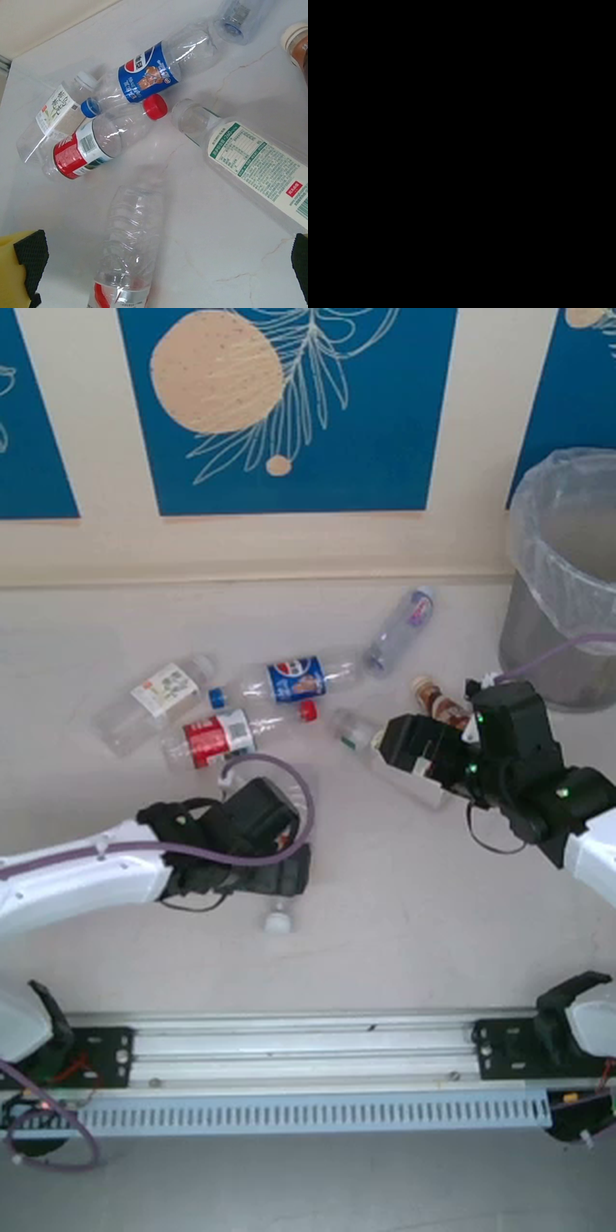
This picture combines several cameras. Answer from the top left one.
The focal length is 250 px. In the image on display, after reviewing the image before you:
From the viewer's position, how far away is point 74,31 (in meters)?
0.585

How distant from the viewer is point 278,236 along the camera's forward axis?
242mm

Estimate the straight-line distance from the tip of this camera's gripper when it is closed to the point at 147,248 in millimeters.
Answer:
218

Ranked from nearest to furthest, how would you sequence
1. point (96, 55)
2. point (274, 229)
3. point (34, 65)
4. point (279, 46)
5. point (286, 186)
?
point (286, 186), point (274, 229), point (279, 46), point (96, 55), point (34, 65)

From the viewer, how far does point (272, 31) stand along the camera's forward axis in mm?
303

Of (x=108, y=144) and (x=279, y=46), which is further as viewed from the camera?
(x=108, y=144)

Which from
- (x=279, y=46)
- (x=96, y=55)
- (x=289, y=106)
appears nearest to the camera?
(x=289, y=106)

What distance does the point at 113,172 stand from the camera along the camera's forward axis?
1.287ft

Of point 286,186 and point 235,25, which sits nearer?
point 286,186

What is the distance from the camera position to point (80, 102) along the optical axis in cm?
43.7

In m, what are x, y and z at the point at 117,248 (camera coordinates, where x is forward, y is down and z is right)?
(0.282, 0.105, -0.040)

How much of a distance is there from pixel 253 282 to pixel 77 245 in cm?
26.6

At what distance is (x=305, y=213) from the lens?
0.178 metres

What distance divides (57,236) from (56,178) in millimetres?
100

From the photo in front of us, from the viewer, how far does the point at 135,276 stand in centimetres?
27.3

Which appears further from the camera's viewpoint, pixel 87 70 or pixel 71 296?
pixel 87 70

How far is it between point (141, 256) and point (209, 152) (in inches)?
5.62

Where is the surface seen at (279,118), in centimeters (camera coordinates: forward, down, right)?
(27.1, -3.9, 13.9)

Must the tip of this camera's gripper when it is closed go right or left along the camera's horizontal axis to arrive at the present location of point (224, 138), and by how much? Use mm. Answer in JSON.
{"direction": "right", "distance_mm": 60}

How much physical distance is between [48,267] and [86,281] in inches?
3.61

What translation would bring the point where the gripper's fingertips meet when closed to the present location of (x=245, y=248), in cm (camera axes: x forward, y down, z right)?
(16.2, 6.4, 8.9)

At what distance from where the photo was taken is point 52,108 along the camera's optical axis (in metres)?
0.447

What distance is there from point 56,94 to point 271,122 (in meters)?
0.360

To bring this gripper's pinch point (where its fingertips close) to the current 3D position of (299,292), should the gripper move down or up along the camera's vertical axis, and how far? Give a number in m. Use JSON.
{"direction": "down", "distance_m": 0.091}

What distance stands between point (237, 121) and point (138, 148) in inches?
6.85

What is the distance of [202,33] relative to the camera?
0.310 meters

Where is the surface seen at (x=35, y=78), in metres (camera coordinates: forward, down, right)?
(0.628, -0.185, -0.289)
